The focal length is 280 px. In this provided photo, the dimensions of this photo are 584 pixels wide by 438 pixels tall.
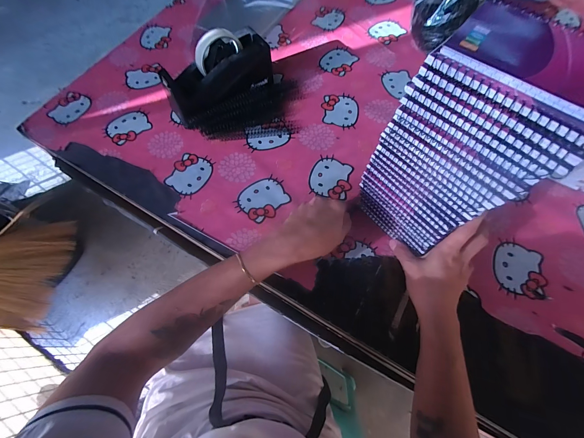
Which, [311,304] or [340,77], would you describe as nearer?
[311,304]

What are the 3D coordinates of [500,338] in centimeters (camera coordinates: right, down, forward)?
(28.7, 16.4, 38.1)

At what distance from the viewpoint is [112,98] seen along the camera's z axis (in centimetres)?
59.1

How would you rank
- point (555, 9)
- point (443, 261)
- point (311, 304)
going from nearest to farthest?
point (443, 261) → point (311, 304) → point (555, 9)

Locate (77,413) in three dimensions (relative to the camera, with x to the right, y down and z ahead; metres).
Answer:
(-0.165, 0.150, 0.213)

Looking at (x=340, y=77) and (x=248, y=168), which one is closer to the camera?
(x=248, y=168)

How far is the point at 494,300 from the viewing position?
0.402m

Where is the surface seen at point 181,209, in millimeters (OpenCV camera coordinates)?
(-187, -15, 469)

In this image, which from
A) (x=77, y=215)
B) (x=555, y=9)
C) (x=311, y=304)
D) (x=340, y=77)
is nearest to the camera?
(x=311, y=304)

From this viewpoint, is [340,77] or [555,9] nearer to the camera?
[340,77]

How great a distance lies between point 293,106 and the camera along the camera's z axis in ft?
1.840

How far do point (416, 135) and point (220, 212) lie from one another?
0.319 metres

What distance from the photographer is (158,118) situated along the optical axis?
1.840 feet

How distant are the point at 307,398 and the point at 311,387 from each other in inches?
0.90

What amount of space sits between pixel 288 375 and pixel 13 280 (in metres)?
1.215

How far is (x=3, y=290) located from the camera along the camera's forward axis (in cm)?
104.8

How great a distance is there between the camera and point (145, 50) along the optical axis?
65.2 cm

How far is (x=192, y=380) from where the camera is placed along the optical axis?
1.680ft

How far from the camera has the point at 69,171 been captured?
1.742 ft

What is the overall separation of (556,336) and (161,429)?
597mm

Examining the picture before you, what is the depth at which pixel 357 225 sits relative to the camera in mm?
458

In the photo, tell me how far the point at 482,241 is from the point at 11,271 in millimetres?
1500

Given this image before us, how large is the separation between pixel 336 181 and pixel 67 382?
0.430 metres
